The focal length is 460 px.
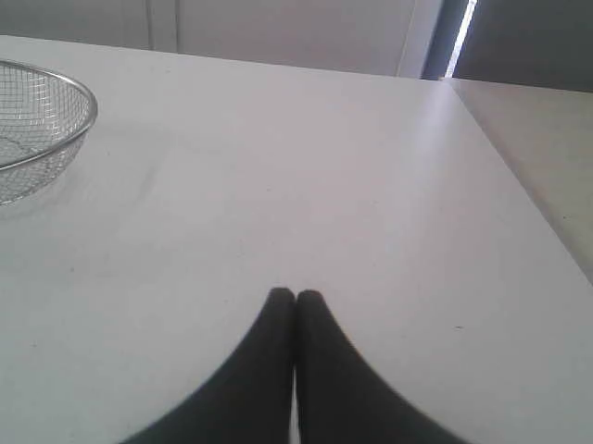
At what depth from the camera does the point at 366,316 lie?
1.065ft

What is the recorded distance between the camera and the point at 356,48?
908 millimetres

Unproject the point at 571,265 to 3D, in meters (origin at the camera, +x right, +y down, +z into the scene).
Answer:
(0.232, 0.054, 0.389)

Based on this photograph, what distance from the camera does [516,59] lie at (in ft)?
3.021

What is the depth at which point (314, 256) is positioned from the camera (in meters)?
0.369

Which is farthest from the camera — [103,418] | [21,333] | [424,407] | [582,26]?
[582,26]

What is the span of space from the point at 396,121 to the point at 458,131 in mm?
77

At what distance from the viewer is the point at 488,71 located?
36.89 inches

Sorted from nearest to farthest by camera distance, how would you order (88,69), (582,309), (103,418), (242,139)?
(103,418)
(582,309)
(242,139)
(88,69)

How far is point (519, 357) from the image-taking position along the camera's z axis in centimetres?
30.7

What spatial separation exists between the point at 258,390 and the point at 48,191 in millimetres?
399

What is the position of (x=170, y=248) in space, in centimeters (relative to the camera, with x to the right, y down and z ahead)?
(-10.0, 3.7, 36.4)

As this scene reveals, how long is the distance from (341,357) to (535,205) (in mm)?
440

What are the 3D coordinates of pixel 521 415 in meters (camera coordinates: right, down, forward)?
(0.134, 0.127, 0.274)

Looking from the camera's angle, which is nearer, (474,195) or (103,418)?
(103,418)

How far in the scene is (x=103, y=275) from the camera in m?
0.337

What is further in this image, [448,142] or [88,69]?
[88,69]

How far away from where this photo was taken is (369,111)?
0.600 metres

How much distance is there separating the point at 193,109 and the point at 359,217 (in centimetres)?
26.5

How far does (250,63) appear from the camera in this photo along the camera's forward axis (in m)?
0.702

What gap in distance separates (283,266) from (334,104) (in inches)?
12.42

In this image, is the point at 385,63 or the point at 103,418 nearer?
the point at 103,418

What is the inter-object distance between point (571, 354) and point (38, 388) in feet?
1.108
